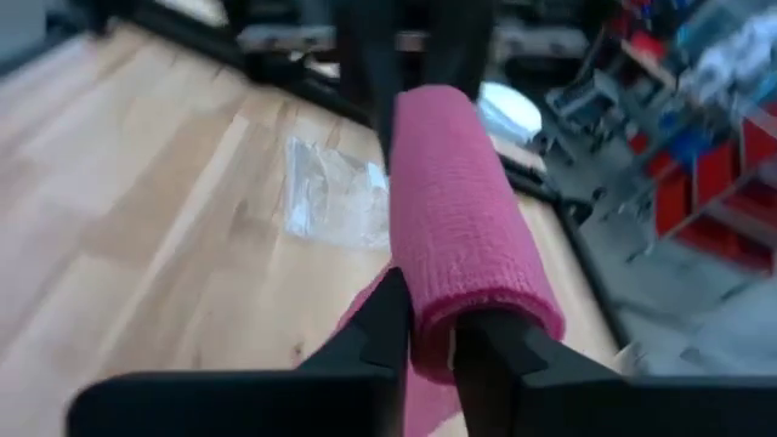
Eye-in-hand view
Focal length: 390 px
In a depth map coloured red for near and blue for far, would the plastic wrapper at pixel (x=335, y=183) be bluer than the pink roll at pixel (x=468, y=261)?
yes
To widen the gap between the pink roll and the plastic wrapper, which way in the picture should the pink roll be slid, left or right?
right
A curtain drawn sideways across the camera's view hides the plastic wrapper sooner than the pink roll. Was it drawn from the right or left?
left
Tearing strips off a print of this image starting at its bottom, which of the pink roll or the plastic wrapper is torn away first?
the pink roll
